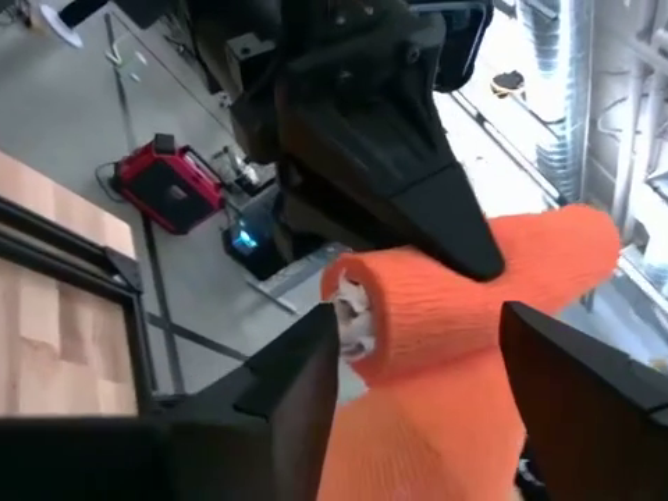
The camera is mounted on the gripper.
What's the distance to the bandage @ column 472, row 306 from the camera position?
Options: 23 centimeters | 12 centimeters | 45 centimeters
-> 12 centimeters
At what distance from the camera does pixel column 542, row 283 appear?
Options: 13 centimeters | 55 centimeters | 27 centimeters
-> 13 centimeters
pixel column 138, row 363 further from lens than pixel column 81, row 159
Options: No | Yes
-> No
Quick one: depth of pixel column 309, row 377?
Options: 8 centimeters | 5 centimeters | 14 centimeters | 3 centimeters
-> 8 centimeters
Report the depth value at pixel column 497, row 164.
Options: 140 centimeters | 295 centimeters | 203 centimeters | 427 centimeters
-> 427 centimeters
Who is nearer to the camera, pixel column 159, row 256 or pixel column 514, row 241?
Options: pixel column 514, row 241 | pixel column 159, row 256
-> pixel column 514, row 241
